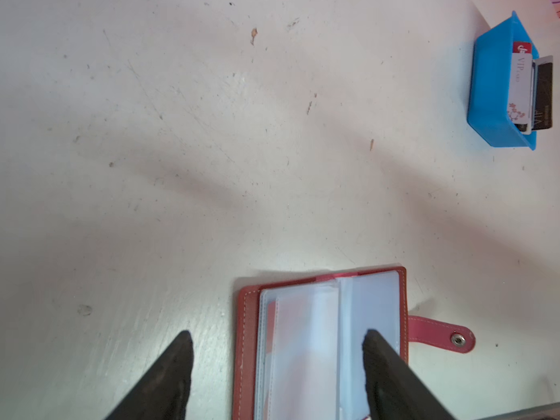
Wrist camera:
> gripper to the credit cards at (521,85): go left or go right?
right
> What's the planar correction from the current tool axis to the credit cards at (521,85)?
278 millimetres to the right / 54 millimetres up
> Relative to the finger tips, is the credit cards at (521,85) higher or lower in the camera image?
higher
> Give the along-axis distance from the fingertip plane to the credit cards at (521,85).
258 millimetres
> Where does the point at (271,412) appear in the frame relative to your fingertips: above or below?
below
